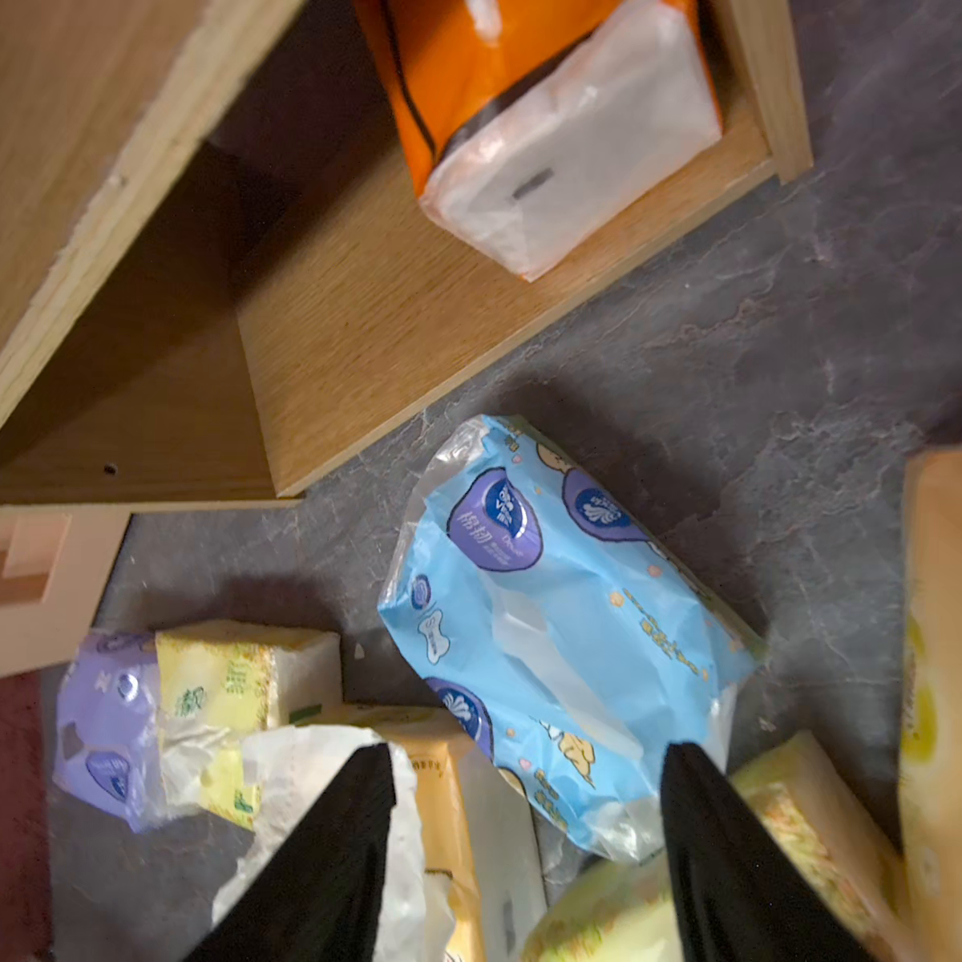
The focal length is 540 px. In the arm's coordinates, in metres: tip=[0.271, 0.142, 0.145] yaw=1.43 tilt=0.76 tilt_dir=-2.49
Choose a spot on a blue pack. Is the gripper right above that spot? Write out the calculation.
Blue pack: at (559, 617)
Spot straight below the gripper: (683, 656)
Offset right in the image ≈ -0.043 m
Offset up in the image ≈ 0.007 m
Image right, in the arm's axes = (cos(yaw), sin(yaw)) = (cos(1.43), sin(1.43)) = (0.140, 0.990)
Image up, in the arm's axes = (-sin(yaw), cos(yaw)) = (-0.990, 0.140)
Move = offset right × image right + offset up × image up = -0.043 × (0.140, 0.990) + 0.007 × (-0.990, 0.140) = (-0.013, -0.042) m
New position = tip + move = (0.271, 0.142) + (-0.013, -0.042) = (0.258, 0.100) m
Length of the move = √((-0.013)² + (-0.042)²) = 0.044 m
Lined up (within 0.02 m)? 0.044 ≥ 0.02, so no
